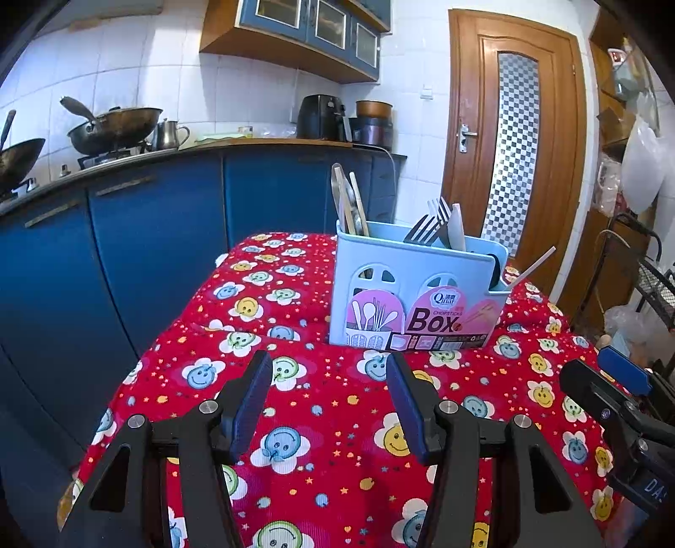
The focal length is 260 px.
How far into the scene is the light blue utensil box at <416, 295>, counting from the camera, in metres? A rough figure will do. 0.22 metres.
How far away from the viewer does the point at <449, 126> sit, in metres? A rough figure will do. 1.20 metres.
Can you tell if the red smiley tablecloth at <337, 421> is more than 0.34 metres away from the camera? No.
